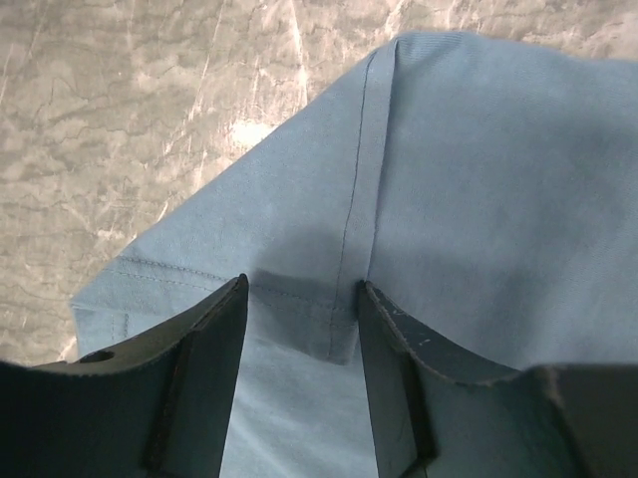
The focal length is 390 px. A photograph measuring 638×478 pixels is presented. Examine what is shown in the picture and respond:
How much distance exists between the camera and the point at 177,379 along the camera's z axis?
7.7cm

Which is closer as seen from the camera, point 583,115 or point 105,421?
point 105,421

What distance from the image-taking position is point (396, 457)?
7.9 cm

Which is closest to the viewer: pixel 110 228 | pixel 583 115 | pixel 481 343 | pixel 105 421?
pixel 105 421

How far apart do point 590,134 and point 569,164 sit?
0.011 meters

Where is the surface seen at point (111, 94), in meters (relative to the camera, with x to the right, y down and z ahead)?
(-0.086, -0.062, 0.161)

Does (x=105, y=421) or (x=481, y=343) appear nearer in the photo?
(x=105, y=421)

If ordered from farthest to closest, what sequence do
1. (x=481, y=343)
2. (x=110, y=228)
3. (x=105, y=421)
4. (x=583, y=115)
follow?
(x=110, y=228)
(x=481, y=343)
(x=583, y=115)
(x=105, y=421)

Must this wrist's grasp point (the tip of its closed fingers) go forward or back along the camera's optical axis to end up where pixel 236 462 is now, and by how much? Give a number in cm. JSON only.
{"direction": "forward", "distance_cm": 3.2}

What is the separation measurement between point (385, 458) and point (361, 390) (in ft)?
0.248

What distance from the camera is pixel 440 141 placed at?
0.446 feet

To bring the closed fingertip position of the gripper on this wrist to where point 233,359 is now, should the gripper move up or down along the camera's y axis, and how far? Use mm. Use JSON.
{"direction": "down", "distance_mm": 20}

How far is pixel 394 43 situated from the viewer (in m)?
0.132

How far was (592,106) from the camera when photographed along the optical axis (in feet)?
0.410

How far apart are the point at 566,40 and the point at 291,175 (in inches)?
3.98

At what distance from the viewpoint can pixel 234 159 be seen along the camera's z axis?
155 millimetres

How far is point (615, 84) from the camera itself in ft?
0.401

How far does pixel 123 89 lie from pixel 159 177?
39 millimetres

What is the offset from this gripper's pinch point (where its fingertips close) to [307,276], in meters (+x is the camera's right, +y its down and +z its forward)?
(0.002, -0.004, 0.007)

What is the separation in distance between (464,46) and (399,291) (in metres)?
0.089

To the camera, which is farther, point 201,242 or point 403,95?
point 201,242

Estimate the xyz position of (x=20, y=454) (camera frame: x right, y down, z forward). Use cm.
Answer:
(-3.2, 2.3, 4.2)

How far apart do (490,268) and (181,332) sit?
109 millimetres

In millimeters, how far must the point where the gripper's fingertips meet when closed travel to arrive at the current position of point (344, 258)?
20

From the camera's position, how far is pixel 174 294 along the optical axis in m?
0.167

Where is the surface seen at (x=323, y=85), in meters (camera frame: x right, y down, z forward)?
(0.002, -0.057, 0.142)

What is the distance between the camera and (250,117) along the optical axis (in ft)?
0.492
